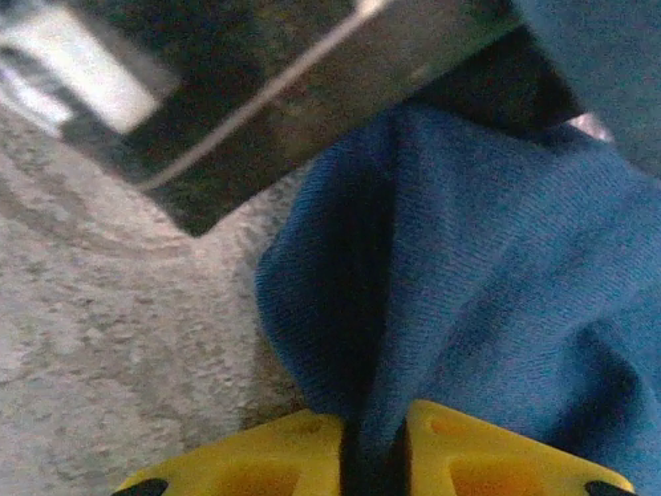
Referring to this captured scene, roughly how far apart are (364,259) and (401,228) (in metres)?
0.011

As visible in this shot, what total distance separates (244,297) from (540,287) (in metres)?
0.054

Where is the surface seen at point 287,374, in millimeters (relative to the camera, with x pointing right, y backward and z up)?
(-7, -88, -21)

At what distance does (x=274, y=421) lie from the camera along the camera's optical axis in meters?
0.082

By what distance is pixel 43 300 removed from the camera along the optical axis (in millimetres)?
66

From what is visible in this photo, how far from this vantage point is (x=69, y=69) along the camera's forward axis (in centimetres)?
3.3

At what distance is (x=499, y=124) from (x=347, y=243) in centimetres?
2.9

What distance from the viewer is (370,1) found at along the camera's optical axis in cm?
3.2

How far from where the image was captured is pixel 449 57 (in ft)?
0.124

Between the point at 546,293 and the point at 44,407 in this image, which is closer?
the point at 44,407

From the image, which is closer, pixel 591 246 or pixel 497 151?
pixel 497 151

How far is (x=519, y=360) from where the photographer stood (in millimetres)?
98

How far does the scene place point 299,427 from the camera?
0.081 metres

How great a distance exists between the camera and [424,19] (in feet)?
0.110

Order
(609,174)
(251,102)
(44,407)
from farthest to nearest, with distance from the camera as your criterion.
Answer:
1. (609,174)
2. (44,407)
3. (251,102)

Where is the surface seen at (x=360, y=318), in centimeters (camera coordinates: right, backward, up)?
(0.5, -8.5, -1.1)

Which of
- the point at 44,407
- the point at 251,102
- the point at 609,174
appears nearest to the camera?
the point at 251,102

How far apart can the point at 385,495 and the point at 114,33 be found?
7.4 centimetres

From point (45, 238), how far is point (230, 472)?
0.125 feet

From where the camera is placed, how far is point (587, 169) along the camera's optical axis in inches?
3.41

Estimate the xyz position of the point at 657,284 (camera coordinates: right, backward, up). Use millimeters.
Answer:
(73, -111, -8)

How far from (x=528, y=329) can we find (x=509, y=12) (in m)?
0.073
